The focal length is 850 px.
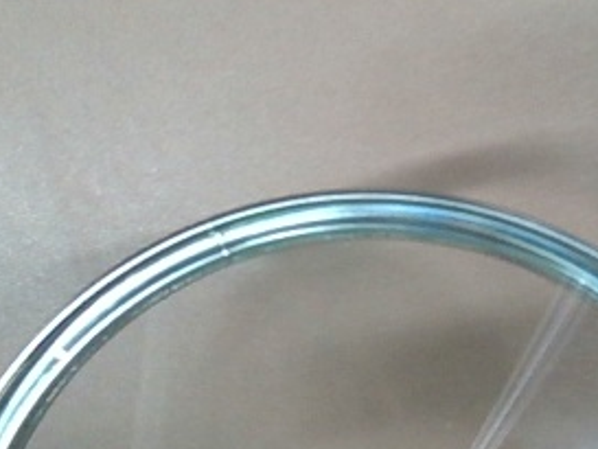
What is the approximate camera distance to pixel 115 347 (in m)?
0.251

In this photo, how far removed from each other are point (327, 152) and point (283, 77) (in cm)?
2.4

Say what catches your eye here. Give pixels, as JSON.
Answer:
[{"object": "glass lid", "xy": [362, 421]}]

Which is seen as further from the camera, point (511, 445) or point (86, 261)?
point (86, 261)

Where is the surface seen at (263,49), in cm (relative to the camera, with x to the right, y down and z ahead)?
(-0.9, -4.8, 24.5)

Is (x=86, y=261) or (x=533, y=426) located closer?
(x=533, y=426)

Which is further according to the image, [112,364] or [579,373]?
[112,364]

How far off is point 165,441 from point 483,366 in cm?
9.6

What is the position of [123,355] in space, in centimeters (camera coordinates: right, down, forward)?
(-5.0, 3.8, 25.2)

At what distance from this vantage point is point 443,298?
0.782 feet

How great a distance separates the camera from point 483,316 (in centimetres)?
23.6

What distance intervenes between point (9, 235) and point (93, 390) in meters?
0.052

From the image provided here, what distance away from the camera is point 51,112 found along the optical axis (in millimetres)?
255

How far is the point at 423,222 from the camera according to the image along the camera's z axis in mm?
165

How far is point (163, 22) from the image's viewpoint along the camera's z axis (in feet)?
0.814

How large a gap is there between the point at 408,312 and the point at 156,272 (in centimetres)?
9.3

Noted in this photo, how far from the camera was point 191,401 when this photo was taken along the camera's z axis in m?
0.252

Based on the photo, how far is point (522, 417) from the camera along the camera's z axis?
23.5 cm
